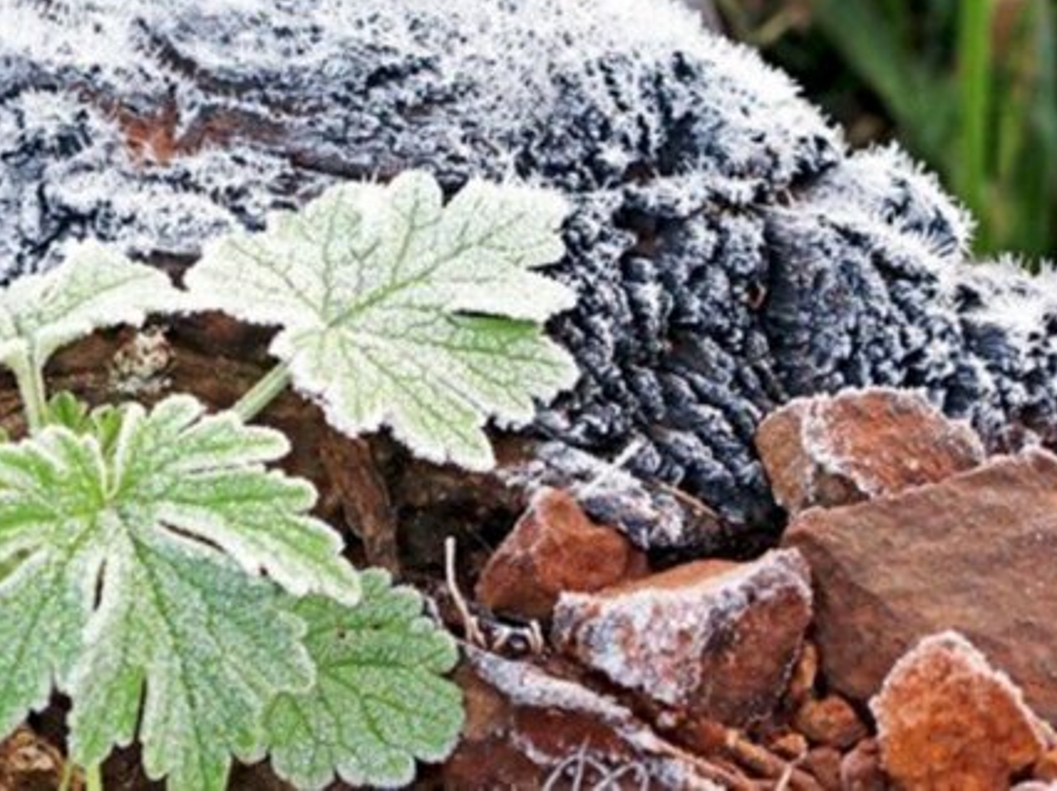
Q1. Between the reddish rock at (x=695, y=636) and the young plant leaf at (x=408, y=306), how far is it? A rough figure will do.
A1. 2 inches

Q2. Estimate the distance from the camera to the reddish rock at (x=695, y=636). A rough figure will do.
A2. 21 inches

